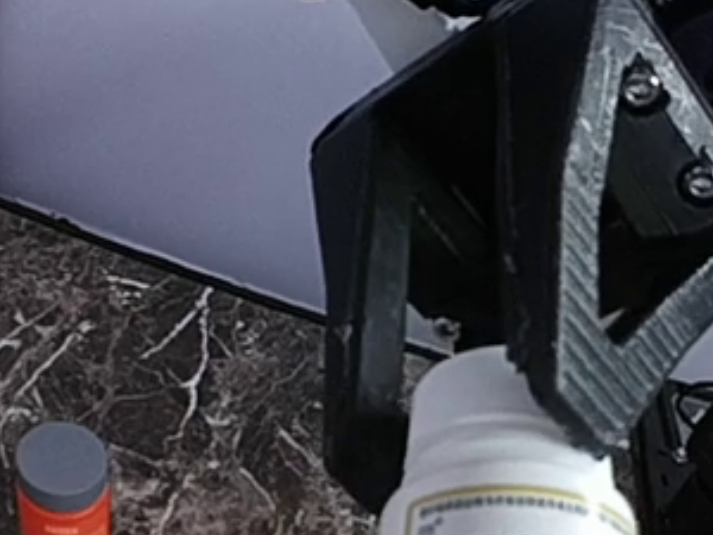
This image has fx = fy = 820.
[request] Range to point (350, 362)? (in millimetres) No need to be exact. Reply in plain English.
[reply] Along the camera's viewing axis, point (350, 362) is 122 millimeters out.
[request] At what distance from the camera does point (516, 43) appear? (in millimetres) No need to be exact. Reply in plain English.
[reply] The depth at point (516, 43) is 131 millimeters.
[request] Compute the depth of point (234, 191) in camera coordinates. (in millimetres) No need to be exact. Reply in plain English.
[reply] Point (234, 191) sits 770 millimeters from the camera.
